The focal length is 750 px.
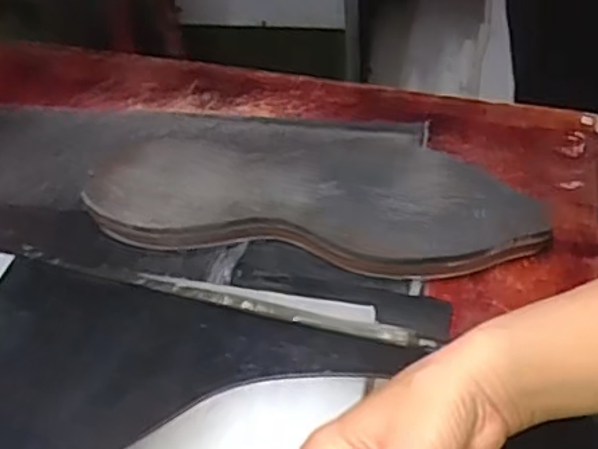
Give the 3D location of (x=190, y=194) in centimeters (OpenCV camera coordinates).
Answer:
(-7.5, -2.1, 52.0)

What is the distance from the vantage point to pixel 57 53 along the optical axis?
0.706m

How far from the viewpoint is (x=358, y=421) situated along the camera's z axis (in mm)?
305

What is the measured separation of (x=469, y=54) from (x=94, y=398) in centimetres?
90.7

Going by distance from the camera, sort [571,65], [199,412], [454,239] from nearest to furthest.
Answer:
[199,412]
[454,239]
[571,65]

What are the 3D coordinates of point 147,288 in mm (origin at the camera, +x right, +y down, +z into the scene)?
(-91, 38, 454)

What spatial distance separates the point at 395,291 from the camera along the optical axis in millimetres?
494

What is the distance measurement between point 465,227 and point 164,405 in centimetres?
22.5

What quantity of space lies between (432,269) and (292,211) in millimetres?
102

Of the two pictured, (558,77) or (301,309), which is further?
(558,77)

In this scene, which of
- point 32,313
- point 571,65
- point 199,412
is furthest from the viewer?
point 571,65

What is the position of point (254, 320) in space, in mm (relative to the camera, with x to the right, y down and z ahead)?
(-25, 55, 431)

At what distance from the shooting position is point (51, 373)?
1.365ft

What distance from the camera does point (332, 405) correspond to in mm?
394

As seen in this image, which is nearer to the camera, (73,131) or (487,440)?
(487,440)

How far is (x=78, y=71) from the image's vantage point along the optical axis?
68.2 cm

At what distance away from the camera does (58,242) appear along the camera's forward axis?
539mm

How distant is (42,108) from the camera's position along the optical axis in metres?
0.645

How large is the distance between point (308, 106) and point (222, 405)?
12.28 inches

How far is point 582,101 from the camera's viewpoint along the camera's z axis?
1.227 metres

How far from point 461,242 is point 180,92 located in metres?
0.300

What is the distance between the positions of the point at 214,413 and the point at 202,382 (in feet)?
0.065

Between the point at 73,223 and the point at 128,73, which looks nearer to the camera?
the point at 73,223
